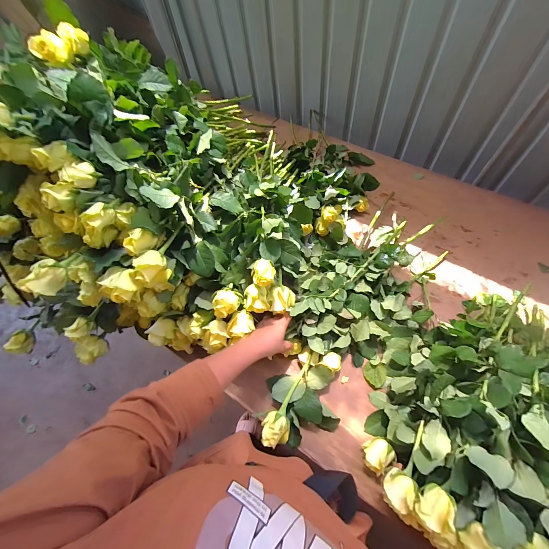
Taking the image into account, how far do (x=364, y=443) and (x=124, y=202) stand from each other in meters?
0.585

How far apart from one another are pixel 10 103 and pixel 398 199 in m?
0.864

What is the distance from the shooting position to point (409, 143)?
0.962 m

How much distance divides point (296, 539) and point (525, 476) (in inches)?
13.66

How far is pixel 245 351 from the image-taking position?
0.423m

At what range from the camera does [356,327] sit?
522 mm

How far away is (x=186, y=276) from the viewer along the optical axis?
0.532 metres

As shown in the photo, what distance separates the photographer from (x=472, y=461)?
320 millimetres

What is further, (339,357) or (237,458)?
(339,357)

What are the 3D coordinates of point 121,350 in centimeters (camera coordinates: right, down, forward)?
(-78.9, 39.7, 138.7)

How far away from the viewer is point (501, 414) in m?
0.362

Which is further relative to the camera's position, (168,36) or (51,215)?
(168,36)

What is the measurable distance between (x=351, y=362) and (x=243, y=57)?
4.015 feet

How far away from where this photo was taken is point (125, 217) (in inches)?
17.51

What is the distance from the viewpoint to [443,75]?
77.6 centimetres

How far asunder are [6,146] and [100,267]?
0.203 m

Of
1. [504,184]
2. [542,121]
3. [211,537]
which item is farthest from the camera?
[504,184]

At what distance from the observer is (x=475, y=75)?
73.6 centimetres

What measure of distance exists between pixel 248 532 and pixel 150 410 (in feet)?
0.550

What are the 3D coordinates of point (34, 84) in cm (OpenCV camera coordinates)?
(-36.2, -28.6, 42.1)

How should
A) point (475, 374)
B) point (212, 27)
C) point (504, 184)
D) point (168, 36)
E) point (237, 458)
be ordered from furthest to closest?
point (168, 36) > point (212, 27) > point (504, 184) > point (475, 374) > point (237, 458)

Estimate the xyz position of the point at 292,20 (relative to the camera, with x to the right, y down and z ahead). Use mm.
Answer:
(63, -831, 890)
